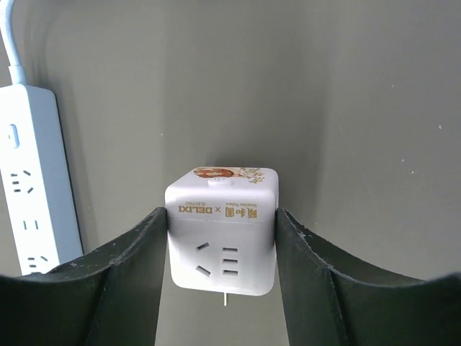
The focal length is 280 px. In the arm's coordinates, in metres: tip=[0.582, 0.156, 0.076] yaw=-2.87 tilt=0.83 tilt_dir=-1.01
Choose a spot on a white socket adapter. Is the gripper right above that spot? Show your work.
White socket adapter: pixel (221, 208)
Spot straight below the gripper: (223, 213)
Offset right in the image ≈ 0.005 m
Offset up in the image ≈ 0.007 m
Image right, in the arm's axes = (cos(yaw), sin(yaw)) = (cos(-2.87), sin(-2.87)) = (-0.963, -0.268)
Image up, in the arm's axes = (-sin(yaw), cos(yaw)) = (0.268, -0.963)
Move = offset right × image right + offset up × image up = 0.005 × (-0.963, -0.268) + 0.007 × (0.268, -0.963) = (-0.003, -0.008) m
Target = tip + move = (0.582, 0.156) + (-0.003, -0.008) = (0.579, 0.148) m
Distance to move = √((-0.003)² + (-0.008)²) = 0.009 m
Lined up (within 0.02 m)? 0.009 < 0.02, so yes
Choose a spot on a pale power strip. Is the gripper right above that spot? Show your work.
Pale power strip: pixel (32, 158)
Spot straight below the gripper: (223, 213)
Offset right in the image ≈ -0.158 m
Offset up in the image ≈ 0.026 m
Image right, in the arm's axes = (cos(yaw), sin(yaw)) = (cos(-2.87), sin(-2.87)) = (-0.963, -0.268)
Image up, in the arm's axes = (-sin(yaw), cos(yaw)) = (0.268, -0.963)
Move = offset right × image right + offset up × image up = -0.158 × (-0.963, -0.268) + 0.026 × (0.268, -0.963) = (0.159, 0.017) m
Target = tip + move = (0.582, 0.156) + (0.159, 0.017) = (0.741, 0.173) m
Distance to move = √(0.159² + 0.017²) = 0.160 m
Lined up (within 0.02 m)? 0.160 ≥ 0.02, so no
